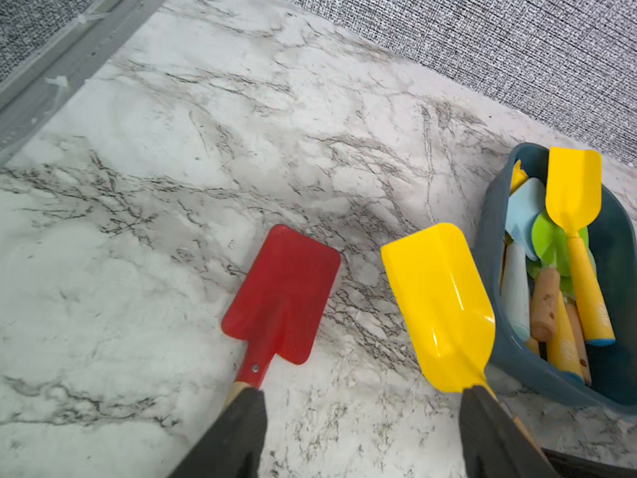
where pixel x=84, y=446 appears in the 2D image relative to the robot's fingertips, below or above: below
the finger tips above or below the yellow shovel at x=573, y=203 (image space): below
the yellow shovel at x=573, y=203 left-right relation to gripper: right
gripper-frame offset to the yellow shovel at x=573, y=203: right by 0.225 m, down by 0.070 m, forward by 0.259 m
